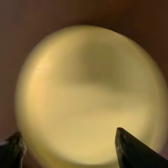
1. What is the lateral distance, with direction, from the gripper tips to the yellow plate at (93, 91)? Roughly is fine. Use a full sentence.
Centering the tool tip on the yellow plate at (93, 91) calls for a sideways translation of 37 mm right.
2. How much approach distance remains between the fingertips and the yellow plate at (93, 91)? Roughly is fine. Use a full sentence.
The forward offset of the yellow plate at (93, 91) from the gripper's fingertips along the approach axis is 118 mm.
